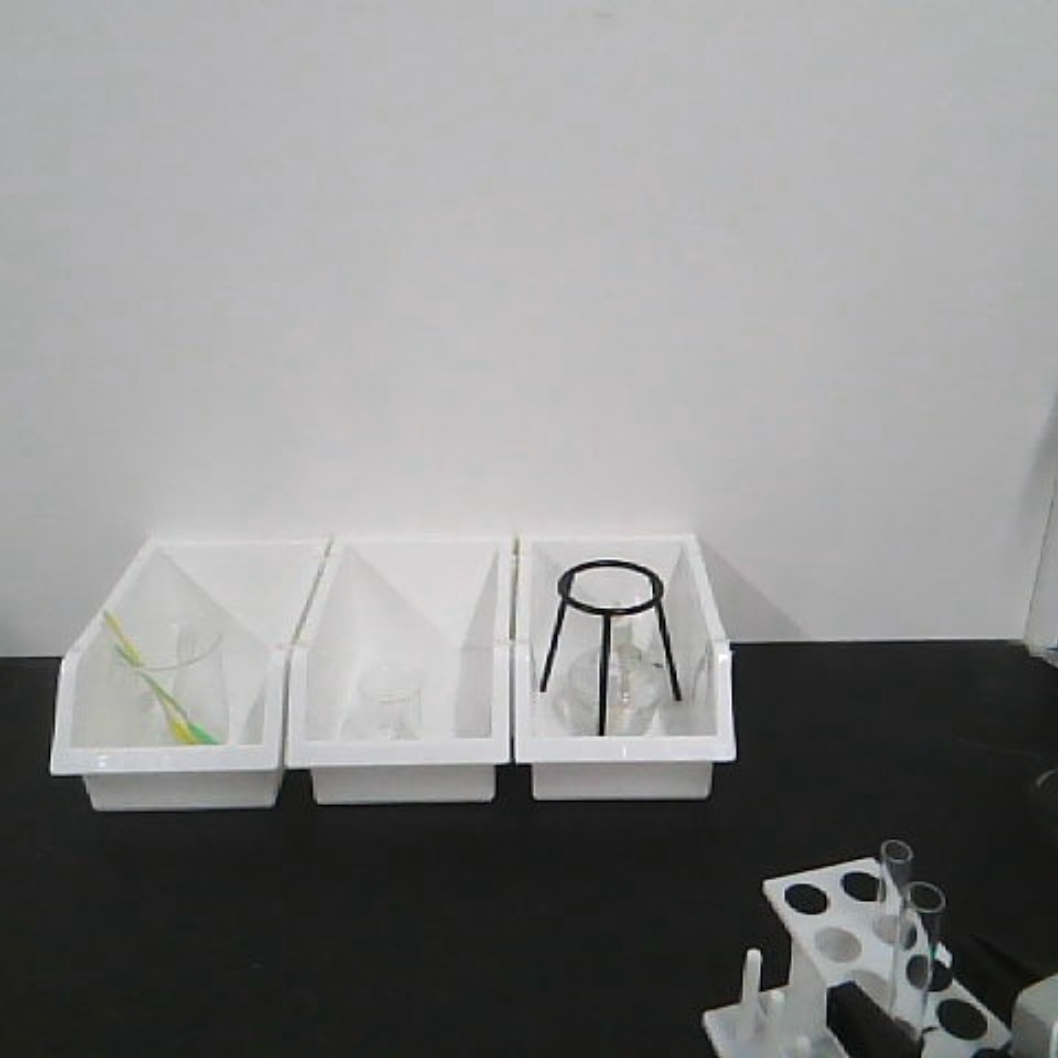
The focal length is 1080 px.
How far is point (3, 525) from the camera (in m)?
0.93
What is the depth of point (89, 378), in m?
0.88
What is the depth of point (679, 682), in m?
0.90
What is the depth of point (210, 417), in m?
0.89
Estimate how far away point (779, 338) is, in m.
0.87
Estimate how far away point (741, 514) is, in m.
0.94
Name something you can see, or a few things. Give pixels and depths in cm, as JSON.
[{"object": "clear glass beaker", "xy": [389, 691], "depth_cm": 90.3}, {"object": "black wire tripod stand", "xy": [607, 589], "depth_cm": 94.5}, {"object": "clear glass funnel", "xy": [192, 693], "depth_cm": 91.4}, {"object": "clear glass flask", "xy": [638, 688], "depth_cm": 86.3}]
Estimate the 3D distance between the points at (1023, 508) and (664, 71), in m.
0.48
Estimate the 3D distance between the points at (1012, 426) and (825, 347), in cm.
18.4
